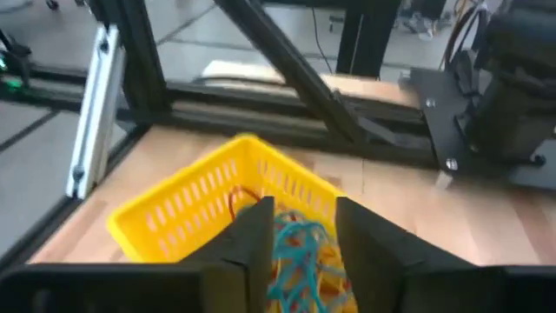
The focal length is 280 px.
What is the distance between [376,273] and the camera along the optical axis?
72mm

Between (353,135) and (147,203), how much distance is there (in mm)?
188

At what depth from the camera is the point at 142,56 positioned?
0.269 meters

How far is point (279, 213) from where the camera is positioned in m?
0.200

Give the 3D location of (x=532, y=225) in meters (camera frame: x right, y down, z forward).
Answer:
(0.211, 0.056, 0.233)

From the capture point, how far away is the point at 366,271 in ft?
0.256

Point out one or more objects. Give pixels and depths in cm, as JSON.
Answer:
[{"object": "yellow bin", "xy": [179, 208], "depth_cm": 19.1}]

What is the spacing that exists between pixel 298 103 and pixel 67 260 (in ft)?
0.823

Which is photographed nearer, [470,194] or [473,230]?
[473,230]

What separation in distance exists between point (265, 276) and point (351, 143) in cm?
21.7

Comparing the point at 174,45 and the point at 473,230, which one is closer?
the point at 473,230

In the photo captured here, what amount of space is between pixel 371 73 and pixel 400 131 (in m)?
0.519

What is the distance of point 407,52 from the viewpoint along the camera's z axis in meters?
2.621

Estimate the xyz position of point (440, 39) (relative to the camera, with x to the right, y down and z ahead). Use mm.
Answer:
(1682, -1239, 2923)

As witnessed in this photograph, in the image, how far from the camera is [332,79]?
1.358 ft

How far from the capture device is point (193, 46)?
7.932 feet

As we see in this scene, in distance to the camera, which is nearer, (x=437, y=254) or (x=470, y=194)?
(x=437, y=254)

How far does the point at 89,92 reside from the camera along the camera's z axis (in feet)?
0.809
